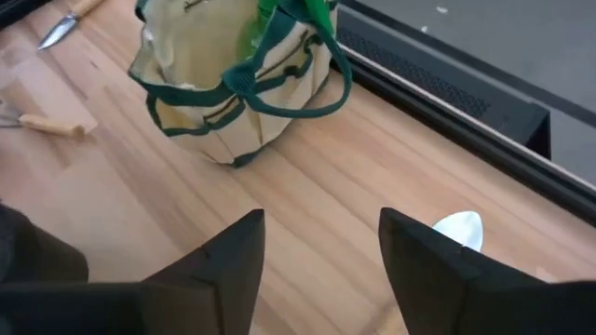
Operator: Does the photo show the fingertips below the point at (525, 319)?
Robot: no
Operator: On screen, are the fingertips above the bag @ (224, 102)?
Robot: no
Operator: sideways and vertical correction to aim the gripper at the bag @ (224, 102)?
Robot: 64 millimetres left / 23 millimetres up
